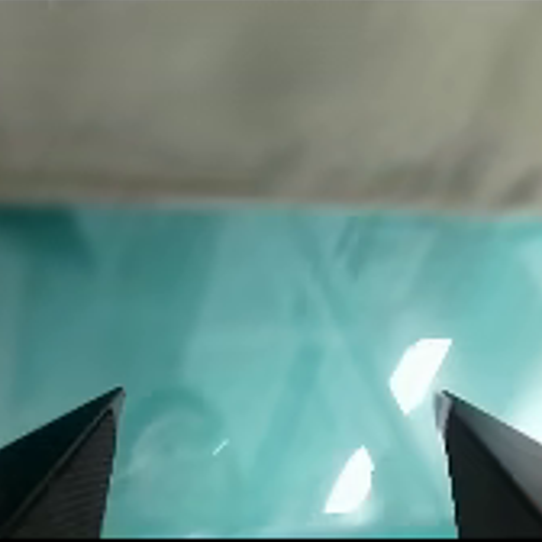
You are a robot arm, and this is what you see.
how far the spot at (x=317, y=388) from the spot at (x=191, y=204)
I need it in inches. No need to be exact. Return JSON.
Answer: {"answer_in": 4}
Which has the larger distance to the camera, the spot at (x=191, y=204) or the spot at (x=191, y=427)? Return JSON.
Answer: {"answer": "spot at (x=191, y=427)"}
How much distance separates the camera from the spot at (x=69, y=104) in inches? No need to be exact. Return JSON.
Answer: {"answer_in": 7}
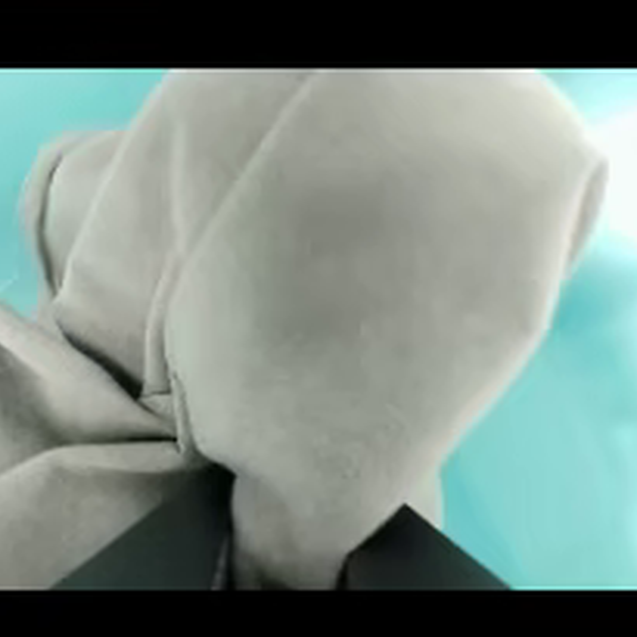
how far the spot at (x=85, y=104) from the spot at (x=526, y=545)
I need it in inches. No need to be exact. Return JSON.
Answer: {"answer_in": 14}
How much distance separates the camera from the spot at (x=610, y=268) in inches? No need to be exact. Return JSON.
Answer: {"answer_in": 19}
